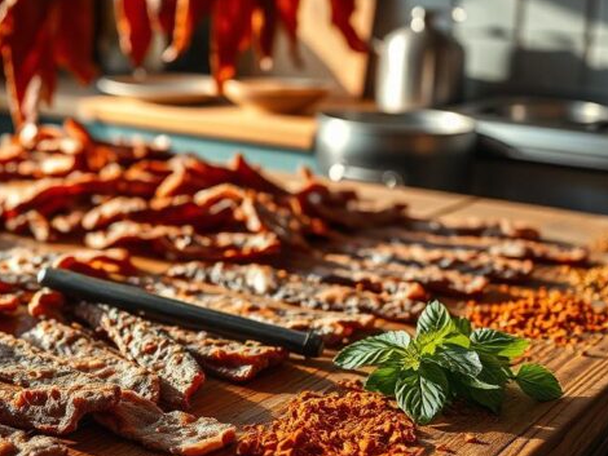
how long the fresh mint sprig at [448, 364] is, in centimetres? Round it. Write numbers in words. fifteen centimetres
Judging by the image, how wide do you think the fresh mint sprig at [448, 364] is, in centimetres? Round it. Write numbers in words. eight centimetres
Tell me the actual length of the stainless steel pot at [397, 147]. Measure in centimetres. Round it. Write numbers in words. twenty centimetres
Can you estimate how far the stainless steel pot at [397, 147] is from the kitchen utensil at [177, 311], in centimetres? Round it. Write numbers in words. ninety-seven centimetres
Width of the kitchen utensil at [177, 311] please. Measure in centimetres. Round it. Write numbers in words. two centimetres
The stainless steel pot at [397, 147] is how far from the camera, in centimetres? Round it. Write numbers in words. two hundred seventeen centimetres
